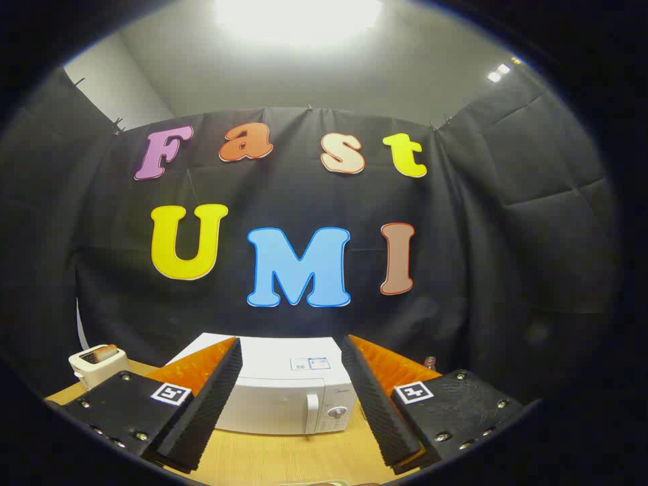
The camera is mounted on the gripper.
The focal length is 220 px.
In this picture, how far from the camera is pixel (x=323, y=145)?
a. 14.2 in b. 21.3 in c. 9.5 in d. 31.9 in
d
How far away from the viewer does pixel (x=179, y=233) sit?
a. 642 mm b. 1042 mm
a
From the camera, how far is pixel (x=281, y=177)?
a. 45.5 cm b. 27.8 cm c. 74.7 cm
c
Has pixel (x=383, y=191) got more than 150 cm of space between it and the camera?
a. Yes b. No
b
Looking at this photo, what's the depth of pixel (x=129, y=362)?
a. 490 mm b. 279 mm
a
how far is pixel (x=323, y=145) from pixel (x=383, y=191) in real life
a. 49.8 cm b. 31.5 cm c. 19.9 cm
b
